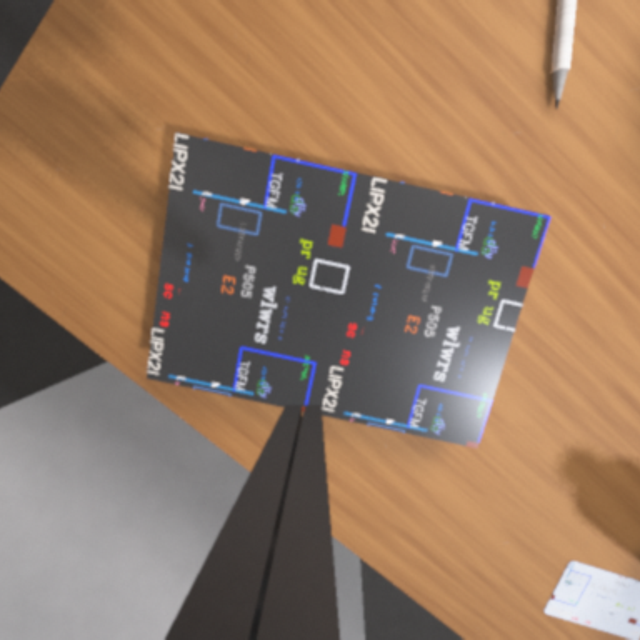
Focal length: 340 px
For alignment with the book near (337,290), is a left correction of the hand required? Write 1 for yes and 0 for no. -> 0
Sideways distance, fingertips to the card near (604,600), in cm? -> Right 23.3 centimetres.
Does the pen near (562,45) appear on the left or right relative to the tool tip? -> Right.
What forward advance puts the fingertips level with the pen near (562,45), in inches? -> Approximately 5.3 inches.
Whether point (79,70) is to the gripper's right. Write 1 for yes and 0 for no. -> 0
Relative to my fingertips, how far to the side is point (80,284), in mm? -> Left 174 millimetres.
